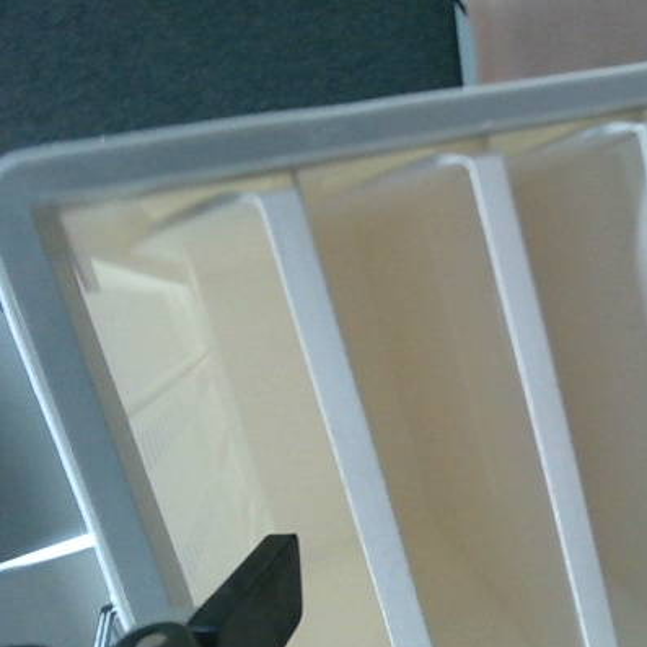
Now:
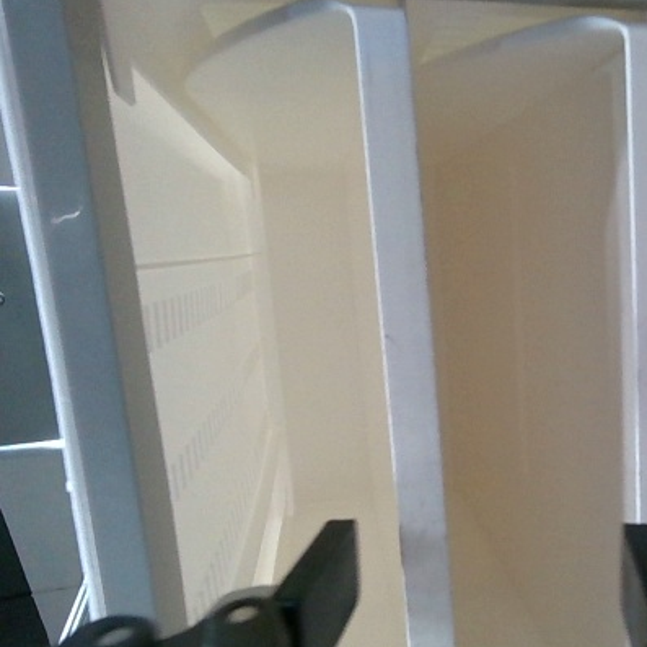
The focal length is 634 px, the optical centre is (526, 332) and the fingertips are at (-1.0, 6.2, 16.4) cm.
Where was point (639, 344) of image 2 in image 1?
[531, 392]
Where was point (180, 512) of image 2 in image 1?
[194, 588]
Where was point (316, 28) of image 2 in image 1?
[232, 213]
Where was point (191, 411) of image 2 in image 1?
[186, 507]
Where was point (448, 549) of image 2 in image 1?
[413, 580]
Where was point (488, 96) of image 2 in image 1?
[382, 201]
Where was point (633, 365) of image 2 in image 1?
[531, 408]
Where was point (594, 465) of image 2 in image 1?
[526, 487]
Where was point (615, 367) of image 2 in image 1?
[521, 410]
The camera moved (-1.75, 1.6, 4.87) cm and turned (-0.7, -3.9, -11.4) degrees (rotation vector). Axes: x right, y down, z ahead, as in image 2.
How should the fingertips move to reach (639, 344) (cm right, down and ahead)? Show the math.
In image 1: (531, 392)
Lens distortion: small
With the camera's turn undone = (531, 392) rotated by (0.7, 3.9, 11.4) degrees = (563, 388)
Parallax in x = 563 − 639 = -76 px
Pixels from centre = 563 − 526 = 37 px
Depth = (focal length × move right − pixels from centre × move ahead) ÷ parallax = (634 × (-1.75) − 37 × 4.87) ÷ (-76) = (-1109.5 − 180.19) ÷ (-76) = -1289.69 ÷ (-76) = 17.0 cm
Right of the camera = (x − centre x) × depth ÷ focal length = (639 − 526) × 17.0 ÷ 634 = 3.0 cm
Down from the camera = (y − centre y) × depth ÷ focal length = (344 − 332) × 17.0 ÷ 634 = 0.3 cm
From the fingertips = (right, down, depth) − fingertips = (3.0, 0.3, 17.0) − (-1.0, 6.2, 16.4) = (4.0, -5.9, 0.6) cm
Is that point where the fingertips would close? no
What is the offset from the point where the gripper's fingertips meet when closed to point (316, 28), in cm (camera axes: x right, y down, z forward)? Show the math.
In image 1: (232, 213)
Lens distortion: small
With the camera's turn undone = (232, 213) rotated by (0.7, 3.9, 11.4) degrees = (311, 158)
Parallax in y = 158 − 28 = 130 px
Pixels from centre = 158 − 332 = -174 px
Depth = (focal length × move down − pixels from centre × move ahead) ÷ parallax = (634 × 1.6 − (-174) × 4.87) ÷ 130 = (1014.4 − (-847.38)) ÷ 130 = 1861.78 ÷ 130 = 14.3 cm
Right of the camera = (x − centre x) × depth ÷ focal length = (316 − 526) × 14.3 ÷ 634 = -4.7 cm
Down from the camera = (y − centre y) × depth ÷ focal length = (28 − 332) × 14.3 ÷ 634 = -6.9 cm
From the fingertips = (right, down, depth) − fingertips = (-4.7, -6.9, 14.3) − (-1.0, 6.2, 16.4) = (-3.7, -13.1, -2.1) cm
Is that point where the fingertips would close? no
